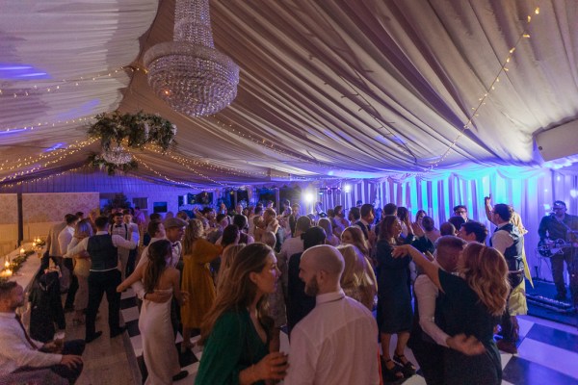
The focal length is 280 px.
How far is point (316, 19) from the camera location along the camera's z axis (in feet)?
5.76

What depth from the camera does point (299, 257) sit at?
8.02ft

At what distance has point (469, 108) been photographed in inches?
96.7

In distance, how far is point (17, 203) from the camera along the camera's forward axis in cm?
954

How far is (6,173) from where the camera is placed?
24.6ft

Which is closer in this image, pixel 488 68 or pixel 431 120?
pixel 488 68

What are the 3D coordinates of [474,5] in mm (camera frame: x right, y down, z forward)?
(924, -934, 1418)

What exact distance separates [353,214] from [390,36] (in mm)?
3230

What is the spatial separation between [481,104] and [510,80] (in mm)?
357

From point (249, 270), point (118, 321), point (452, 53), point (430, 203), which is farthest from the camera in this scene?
point (430, 203)

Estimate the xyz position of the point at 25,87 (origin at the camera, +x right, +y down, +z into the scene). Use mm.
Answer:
(-2221, -889, 2398)

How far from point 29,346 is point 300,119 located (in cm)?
314

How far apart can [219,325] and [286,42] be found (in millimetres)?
1921

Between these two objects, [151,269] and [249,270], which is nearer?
[249,270]

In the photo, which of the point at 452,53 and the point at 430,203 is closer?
the point at 452,53

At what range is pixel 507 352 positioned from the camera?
2920 millimetres

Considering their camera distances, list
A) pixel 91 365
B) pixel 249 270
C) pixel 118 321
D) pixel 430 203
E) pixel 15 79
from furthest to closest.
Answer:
pixel 430 203 → pixel 118 321 → pixel 91 365 → pixel 15 79 → pixel 249 270

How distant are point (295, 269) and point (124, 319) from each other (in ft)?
10.1

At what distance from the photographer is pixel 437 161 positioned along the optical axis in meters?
4.61

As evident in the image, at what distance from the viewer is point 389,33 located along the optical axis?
5.47 feet

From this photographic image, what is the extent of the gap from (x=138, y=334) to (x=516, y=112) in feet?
15.7

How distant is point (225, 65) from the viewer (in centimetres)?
174

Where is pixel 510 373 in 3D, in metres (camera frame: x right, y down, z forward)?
(2.00, 1.65, 2.58)
